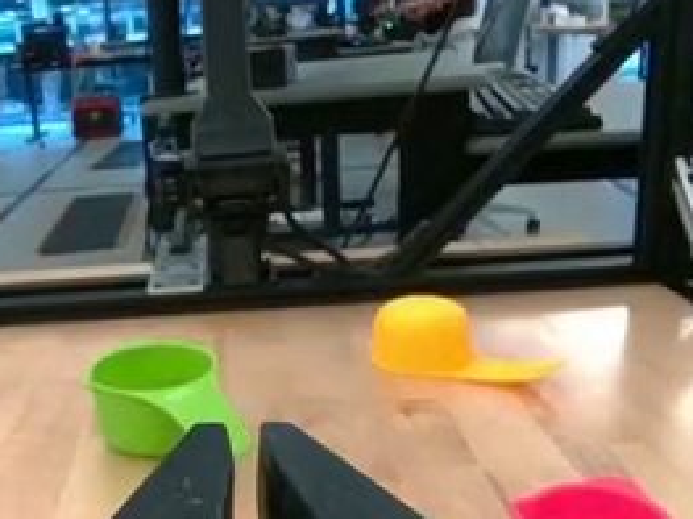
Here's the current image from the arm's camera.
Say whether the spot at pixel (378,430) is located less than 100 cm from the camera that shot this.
Yep.
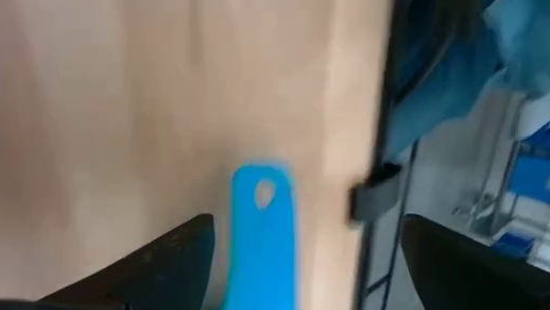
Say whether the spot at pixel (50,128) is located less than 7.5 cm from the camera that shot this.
Nope.
